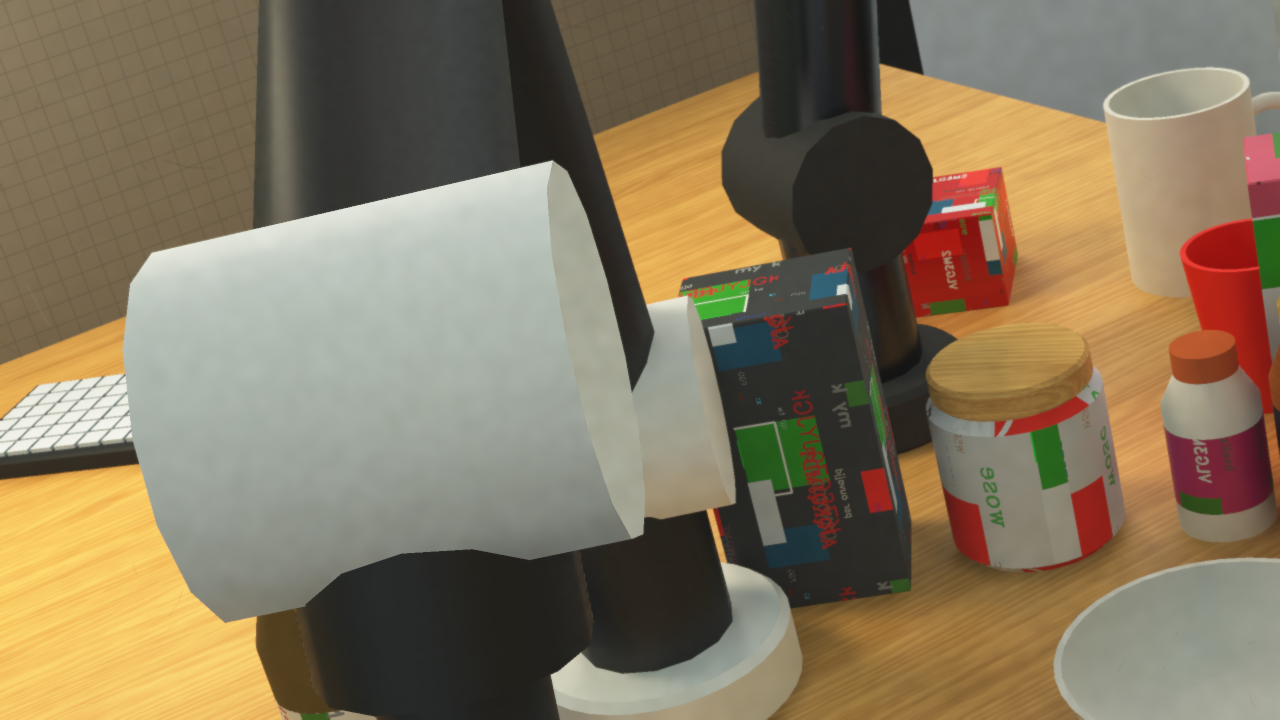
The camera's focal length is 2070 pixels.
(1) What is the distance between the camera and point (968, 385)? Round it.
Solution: Point (968, 385) appears at a camera distance of 97 centimetres.
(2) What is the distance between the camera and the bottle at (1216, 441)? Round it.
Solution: The bottle at (1216, 441) appears at a camera distance of 95 centimetres.
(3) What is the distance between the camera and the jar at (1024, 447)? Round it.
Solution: The jar at (1024, 447) appears at a camera distance of 96 centimetres.
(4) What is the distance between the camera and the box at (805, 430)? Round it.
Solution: The box at (805, 430) appears at a camera distance of 97 centimetres.
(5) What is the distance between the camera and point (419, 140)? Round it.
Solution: Point (419, 140) appears at a camera distance of 53 centimetres.
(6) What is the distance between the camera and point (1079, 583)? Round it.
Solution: Point (1079, 583) appears at a camera distance of 97 centimetres.
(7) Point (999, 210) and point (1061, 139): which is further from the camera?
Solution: As for point (999, 210) and point (1061, 139), the farther away is point (1061, 139).
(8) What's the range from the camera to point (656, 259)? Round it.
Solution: From the viewpoint of this photo, point (656, 259) is 150 centimetres away.
